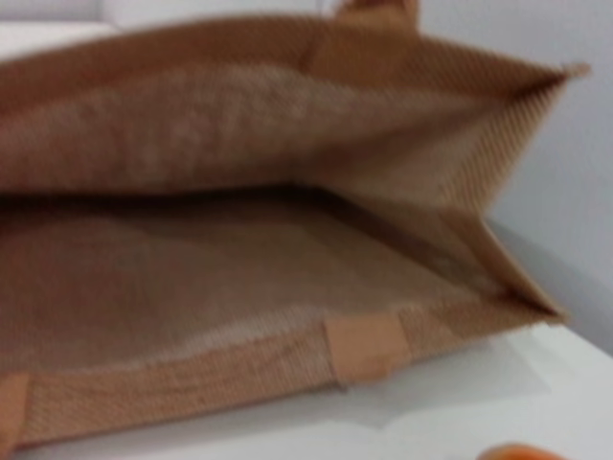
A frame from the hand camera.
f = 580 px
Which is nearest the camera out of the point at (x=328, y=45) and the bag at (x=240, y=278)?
The point at (x=328, y=45)
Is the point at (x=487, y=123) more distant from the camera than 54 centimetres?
No
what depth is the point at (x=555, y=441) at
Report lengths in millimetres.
272 millimetres
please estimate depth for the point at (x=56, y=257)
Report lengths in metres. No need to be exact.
0.32 metres
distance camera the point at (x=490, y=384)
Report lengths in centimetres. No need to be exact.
30 centimetres
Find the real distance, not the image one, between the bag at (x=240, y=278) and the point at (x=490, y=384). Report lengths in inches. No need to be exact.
6 inches
